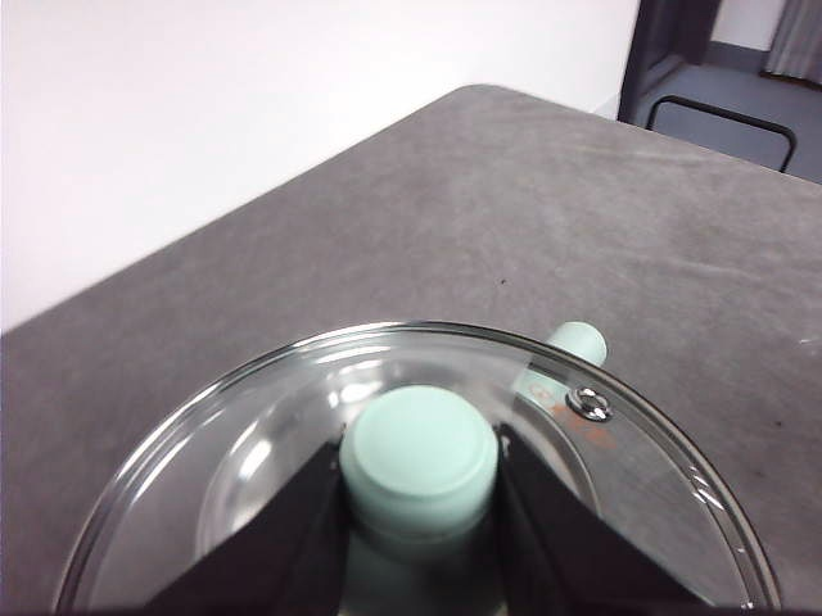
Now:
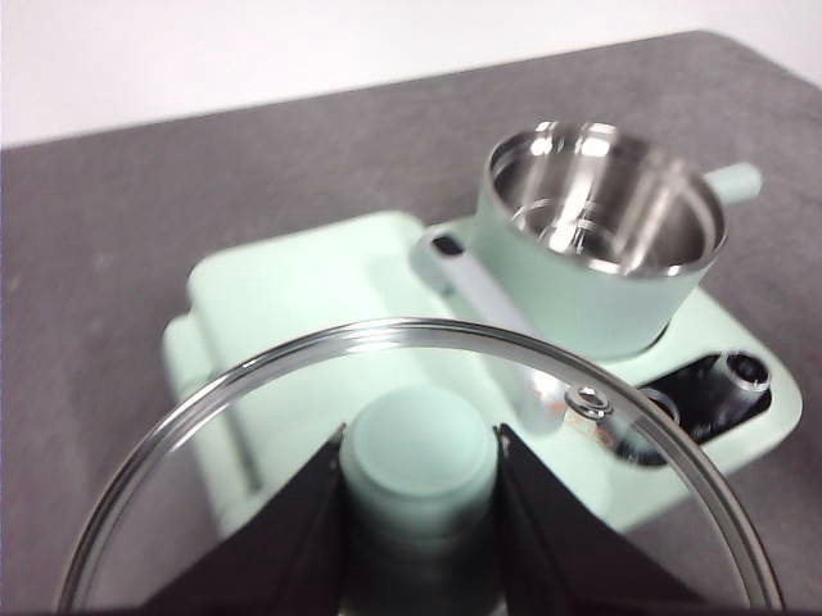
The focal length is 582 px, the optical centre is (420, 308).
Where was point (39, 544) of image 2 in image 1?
out of view
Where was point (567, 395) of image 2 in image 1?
moved
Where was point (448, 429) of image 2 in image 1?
moved
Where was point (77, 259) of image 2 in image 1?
out of view
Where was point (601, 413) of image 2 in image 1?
moved
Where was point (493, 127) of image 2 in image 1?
[262, 299]
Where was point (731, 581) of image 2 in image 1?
moved
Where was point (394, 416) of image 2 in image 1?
moved
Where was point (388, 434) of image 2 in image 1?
moved
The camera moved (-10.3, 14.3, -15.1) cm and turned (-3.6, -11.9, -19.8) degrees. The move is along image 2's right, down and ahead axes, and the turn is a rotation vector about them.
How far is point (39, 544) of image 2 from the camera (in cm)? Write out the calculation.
Match in image 1: out of view, so can't triangulate
Depth by eye ≈ 33.4 cm
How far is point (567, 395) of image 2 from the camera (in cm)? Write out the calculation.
Match in image 1: it moved, so can't triangulate
Depth by eye ≈ 18.1 cm
